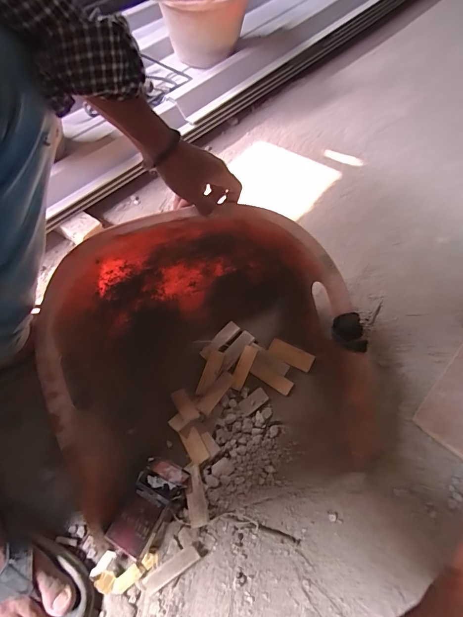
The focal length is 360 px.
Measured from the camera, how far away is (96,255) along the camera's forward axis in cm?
50.8

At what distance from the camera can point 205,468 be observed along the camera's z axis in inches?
18.89

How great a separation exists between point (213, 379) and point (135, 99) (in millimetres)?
376

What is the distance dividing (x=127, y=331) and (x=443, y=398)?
48.3 centimetres

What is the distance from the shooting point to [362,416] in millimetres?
484

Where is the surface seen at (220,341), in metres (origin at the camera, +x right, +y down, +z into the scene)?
(-0.017, 0.053, 0.567)

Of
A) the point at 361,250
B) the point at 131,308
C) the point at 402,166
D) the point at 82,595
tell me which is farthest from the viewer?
the point at 402,166

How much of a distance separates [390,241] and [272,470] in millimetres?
476

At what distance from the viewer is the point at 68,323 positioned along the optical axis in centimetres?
53.1

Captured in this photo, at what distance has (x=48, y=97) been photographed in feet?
1.082

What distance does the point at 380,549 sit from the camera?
0.440 meters

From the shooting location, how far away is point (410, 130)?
0.843 metres

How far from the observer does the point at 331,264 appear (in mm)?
493

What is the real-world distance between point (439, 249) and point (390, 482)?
0.435 m

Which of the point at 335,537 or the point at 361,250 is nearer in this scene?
the point at 335,537

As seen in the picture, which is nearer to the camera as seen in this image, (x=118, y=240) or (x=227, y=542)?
(x=227, y=542)

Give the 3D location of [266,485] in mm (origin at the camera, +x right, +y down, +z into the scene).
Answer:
(46, 230, 466)

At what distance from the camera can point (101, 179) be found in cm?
69.7

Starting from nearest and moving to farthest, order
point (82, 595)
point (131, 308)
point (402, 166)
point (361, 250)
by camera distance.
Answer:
point (82, 595) < point (131, 308) < point (361, 250) < point (402, 166)

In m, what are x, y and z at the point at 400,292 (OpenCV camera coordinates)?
(0.296, -0.028, 0.625)

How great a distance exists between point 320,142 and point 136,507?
0.817m

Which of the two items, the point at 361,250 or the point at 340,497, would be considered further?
the point at 361,250

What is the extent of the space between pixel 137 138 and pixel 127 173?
36.3 cm
